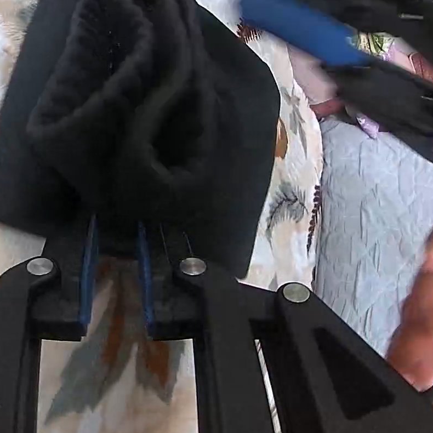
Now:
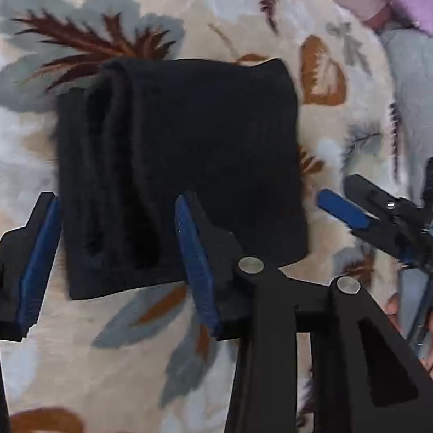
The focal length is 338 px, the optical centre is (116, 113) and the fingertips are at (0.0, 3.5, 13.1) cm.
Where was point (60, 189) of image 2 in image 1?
[11, 72]
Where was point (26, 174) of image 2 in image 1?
out of view
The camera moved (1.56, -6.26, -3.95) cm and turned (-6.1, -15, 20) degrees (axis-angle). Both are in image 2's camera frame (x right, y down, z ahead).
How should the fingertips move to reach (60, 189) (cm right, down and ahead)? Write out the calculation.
In image 1: (11, 72)
Lens distortion: small
Without the rotation = (11, 72) rotated by (6.1, 15, -20) degrees = (87, 61)
Parallax in y = 61 - 189 = -128 px
Pixels from centre = 61 - 113 = -52 px
Depth = (focal length · move down - pixels from centre · move ahead) / parallax = (338 · (-6.26) - (-52) · (-3.95)) / (-128) = (-2115.88 - 205.4) / (-128) = -2321.28 / (-128) = 18.1 cm
Right of the camera ≈ -3.1 cm
Down from the camera ≈ 4.2 cm
From the fingertips = (right, down, depth) - fingertips = (-3.1, 4.2, 18.1) - (0.0, 3.5, 13.1) = (-3.1, 0.7, 5.0) cm
Between the fingers? no
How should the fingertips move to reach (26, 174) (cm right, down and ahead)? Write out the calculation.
In image 1: out of view, so can't triangulate
Estimated depth ≈ 17.1 cm
Right of the camera ≈ -4.7 cm
Down from the camera ≈ 3.2 cm
From the fingertips = (right, down, depth) - fingertips = (-4.7, 3.2, 17.1) - (0.0, 3.5, 13.1) = (-4.7, -0.3, 4.0) cm
Between the fingers? no
